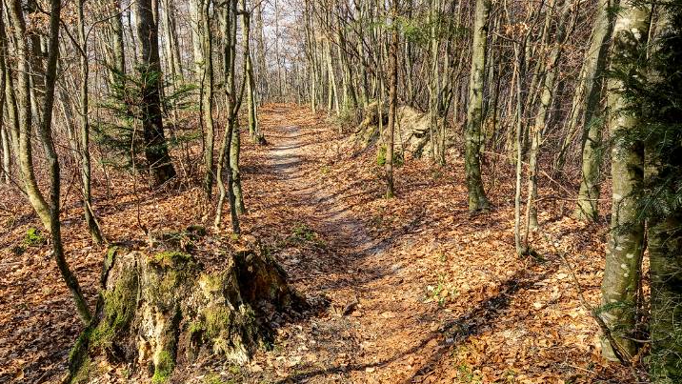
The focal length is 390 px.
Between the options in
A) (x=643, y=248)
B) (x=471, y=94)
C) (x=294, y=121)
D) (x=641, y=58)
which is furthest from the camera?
(x=294, y=121)

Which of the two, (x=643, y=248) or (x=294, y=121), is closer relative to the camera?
(x=643, y=248)

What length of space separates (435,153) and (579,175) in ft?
16.4

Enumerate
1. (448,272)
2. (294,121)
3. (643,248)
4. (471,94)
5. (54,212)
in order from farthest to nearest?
(294,121), (471,94), (448,272), (54,212), (643,248)

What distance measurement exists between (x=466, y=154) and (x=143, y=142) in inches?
321

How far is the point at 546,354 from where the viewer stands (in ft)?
14.6

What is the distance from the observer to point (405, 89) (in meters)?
17.7

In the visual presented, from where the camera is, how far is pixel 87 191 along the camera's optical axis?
7.01 m

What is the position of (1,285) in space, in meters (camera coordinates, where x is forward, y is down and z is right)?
(6.44, 1.59, -5.78)

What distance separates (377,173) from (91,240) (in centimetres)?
853

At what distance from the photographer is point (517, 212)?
252 inches

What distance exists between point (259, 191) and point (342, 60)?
43.7ft

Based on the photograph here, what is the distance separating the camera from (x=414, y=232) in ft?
28.4

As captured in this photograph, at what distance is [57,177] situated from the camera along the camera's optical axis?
4.52 meters

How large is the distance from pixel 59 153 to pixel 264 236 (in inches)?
281

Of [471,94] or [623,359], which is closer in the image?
[623,359]

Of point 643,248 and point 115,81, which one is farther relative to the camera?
point 115,81

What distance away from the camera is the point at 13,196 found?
35.2 ft

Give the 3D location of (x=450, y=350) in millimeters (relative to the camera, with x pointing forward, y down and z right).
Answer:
(5003, 2034, 1398)

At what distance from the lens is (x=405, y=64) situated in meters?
20.0

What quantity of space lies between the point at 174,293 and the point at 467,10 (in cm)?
1389

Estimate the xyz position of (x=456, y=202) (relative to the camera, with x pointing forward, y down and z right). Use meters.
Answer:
(10.02, 0.27, 2.96)

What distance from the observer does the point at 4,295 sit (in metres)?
6.17
